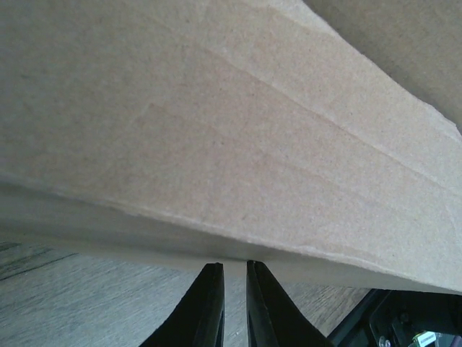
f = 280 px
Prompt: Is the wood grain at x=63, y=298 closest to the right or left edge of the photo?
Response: Left

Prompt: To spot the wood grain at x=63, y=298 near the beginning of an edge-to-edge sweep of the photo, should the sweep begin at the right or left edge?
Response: Left

